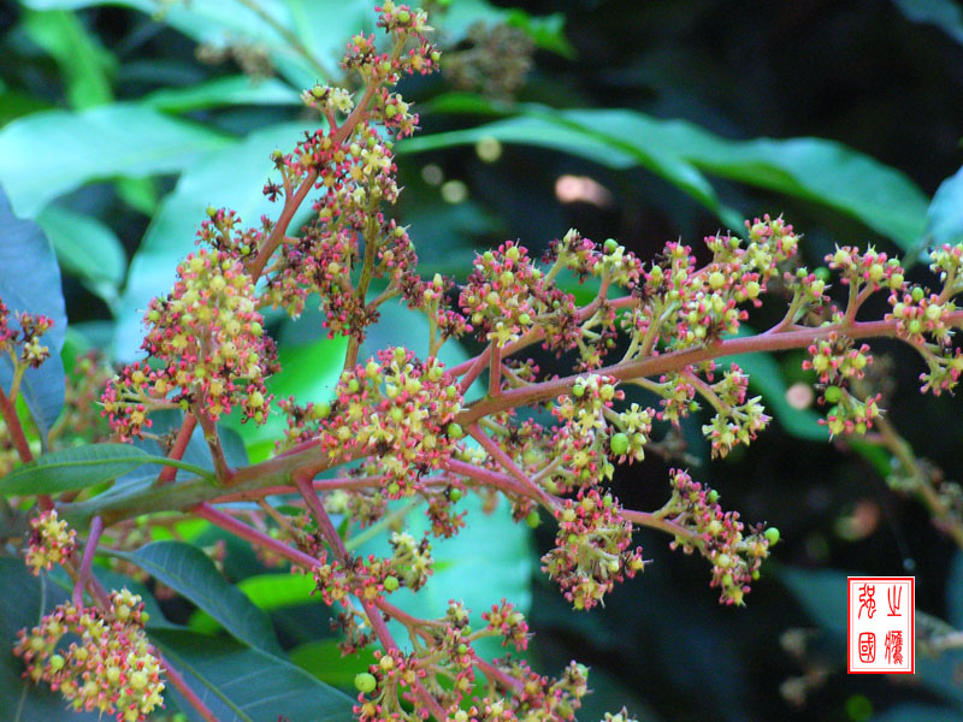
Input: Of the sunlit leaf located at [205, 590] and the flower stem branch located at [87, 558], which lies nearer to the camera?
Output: The flower stem branch
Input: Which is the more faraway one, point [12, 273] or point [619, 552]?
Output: Point [12, 273]
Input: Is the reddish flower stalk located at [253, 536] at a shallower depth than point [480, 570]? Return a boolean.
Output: True
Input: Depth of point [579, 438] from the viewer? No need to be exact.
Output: 13 in
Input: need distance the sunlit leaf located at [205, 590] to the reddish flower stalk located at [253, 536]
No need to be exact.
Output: 2 in
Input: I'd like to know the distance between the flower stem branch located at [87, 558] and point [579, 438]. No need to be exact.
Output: 5 in
